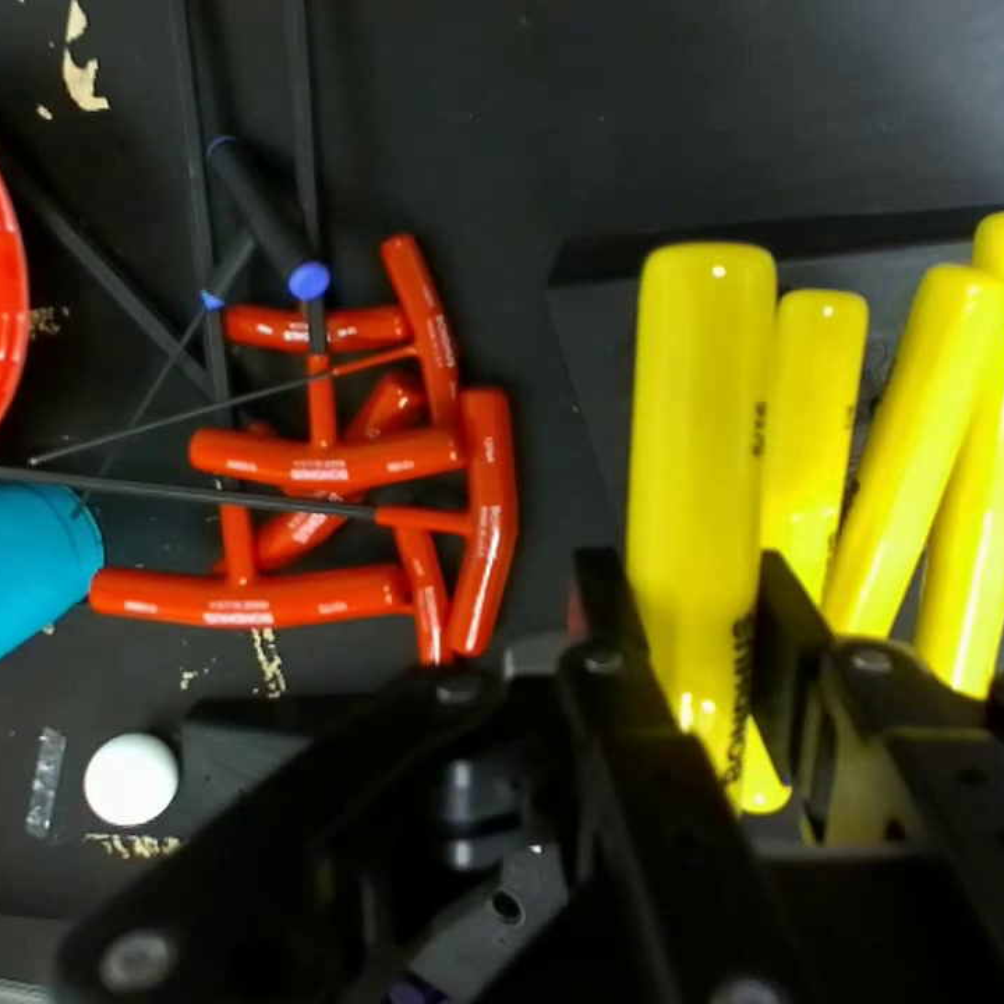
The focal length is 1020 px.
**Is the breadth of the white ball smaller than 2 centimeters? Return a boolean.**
False

